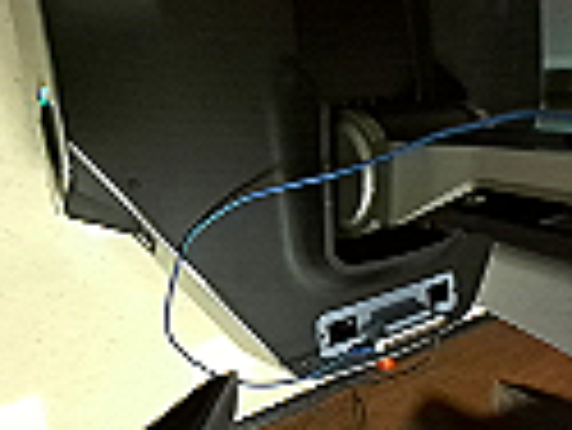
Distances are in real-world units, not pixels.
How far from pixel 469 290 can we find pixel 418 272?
109mm

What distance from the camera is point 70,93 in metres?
0.36

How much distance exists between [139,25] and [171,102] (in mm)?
72

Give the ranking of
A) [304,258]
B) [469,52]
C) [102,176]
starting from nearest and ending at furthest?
1. [102,176]
2. [304,258]
3. [469,52]

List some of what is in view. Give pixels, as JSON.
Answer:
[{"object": "blue cable", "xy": [253, 194]}]

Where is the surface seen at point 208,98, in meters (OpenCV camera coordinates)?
(-0.074, -0.111, 0.396)

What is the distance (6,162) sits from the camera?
601 millimetres

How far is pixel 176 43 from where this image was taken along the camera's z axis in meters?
0.39

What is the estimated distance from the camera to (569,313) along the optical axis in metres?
0.88

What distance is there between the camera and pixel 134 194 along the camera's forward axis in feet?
1.24

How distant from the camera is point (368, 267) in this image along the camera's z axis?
46.0 centimetres

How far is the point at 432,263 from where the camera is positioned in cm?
55.2

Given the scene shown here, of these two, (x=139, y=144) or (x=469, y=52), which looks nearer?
(x=139, y=144)

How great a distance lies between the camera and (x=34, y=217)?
0.63 meters

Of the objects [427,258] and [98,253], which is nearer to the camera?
[427,258]

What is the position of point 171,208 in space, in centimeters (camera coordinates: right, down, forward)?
(-10.7, -0.7, 39.0)

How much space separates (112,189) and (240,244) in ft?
0.42

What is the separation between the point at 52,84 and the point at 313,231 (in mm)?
273
